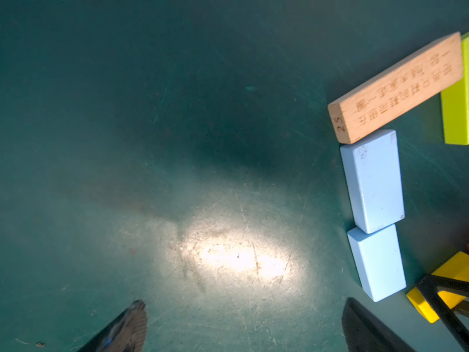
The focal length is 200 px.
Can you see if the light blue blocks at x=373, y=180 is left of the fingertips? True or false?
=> false
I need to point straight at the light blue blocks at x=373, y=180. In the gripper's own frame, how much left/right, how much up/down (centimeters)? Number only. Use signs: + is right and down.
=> (8.1, -3.2)
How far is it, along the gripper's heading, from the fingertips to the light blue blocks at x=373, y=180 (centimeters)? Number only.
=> 5.1
